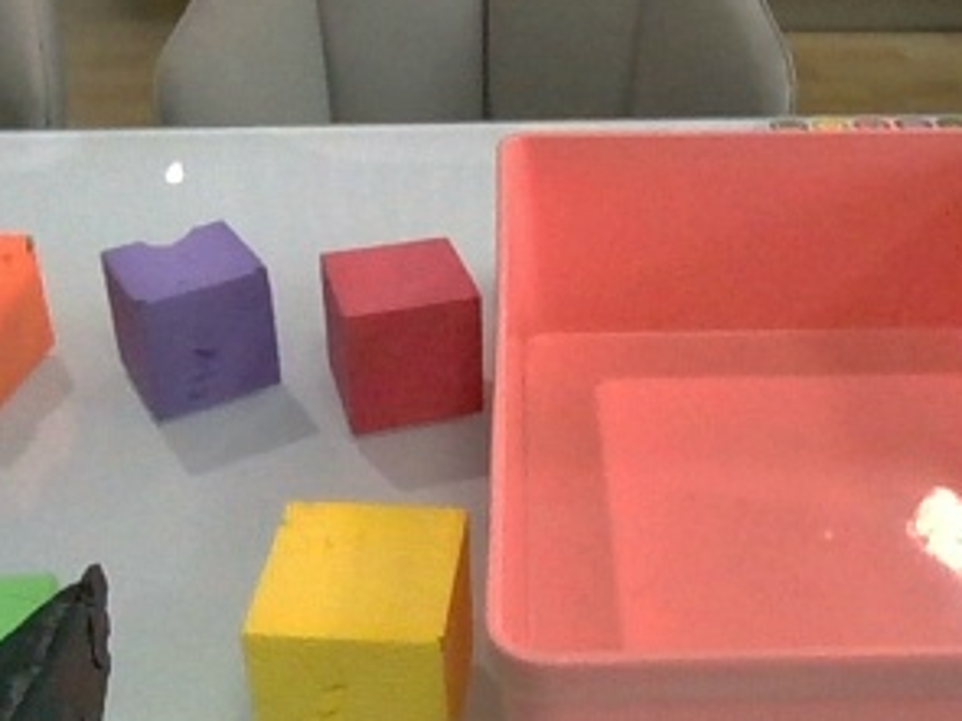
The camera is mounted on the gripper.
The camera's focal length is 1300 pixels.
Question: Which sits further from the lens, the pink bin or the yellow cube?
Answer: the pink bin

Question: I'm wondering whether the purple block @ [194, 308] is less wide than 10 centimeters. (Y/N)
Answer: Y

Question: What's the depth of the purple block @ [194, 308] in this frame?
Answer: 56.2 centimeters

